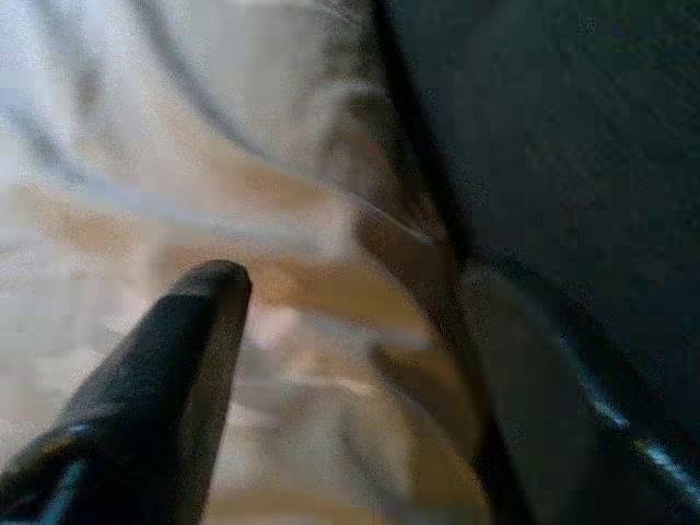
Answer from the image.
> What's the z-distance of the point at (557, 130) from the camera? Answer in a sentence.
I'd estimate 17.2 centimeters.
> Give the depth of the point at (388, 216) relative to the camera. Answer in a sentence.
The depth is 22.9 centimeters.
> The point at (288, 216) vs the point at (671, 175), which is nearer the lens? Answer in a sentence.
The point at (671, 175) is nearer the lens.
